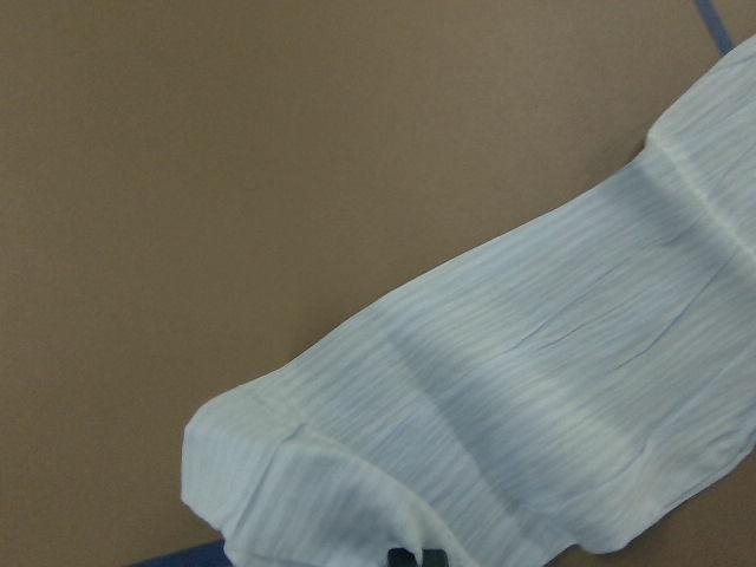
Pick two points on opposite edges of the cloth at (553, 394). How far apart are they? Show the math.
Real size ≈ 13.3 cm
Edges: (460, 255), (644, 529)
Size in pixels = √((644 - 460)² + (529 - 255)²) = 330 px
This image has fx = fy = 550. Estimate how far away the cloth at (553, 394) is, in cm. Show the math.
Depth = focal length · real size / size in pixels = 550 · 13.3 / 330 = 22.2 cm
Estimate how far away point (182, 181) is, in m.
0.250
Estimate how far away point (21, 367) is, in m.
0.220
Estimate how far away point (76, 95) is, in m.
0.261
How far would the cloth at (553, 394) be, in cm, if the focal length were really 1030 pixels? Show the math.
Depth = focal length · real size / size in pixels = 1030 · 13.3 / 330 = 41.5 cm
